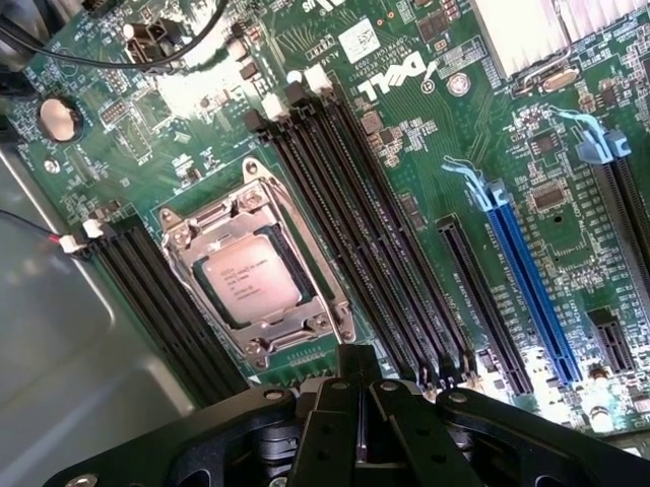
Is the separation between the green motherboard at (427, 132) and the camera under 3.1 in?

No

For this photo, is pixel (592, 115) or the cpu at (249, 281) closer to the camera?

I'd say pixel (592, 115).

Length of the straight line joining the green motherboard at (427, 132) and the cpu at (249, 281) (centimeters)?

Estimated: 10.8 cm.

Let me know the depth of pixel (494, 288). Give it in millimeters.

Around 177 mm.

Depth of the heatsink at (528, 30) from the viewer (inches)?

About 5.2 in from the camera.

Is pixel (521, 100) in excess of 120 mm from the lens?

Yes

